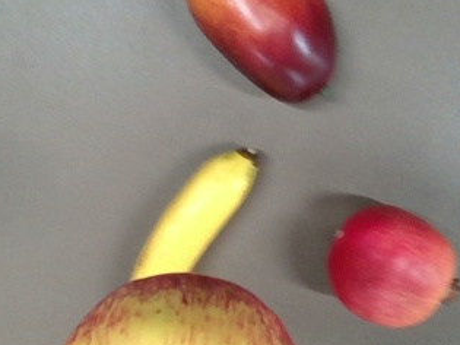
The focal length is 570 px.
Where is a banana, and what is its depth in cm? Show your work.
Pixel: (213, 193)
Opposite edges: (174, 199), (218, 233)
Span in pixels = √((218 - 174)² + (233 - 199)²) = 56 px
Physical span ≈ 3.7 cm
Depth = focal length × physical span / span in pixels = 570 × 3.7 / 56 = 37.7 cm
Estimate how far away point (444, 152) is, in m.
0.391
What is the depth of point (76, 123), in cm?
40.1
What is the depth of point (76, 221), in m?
0.417
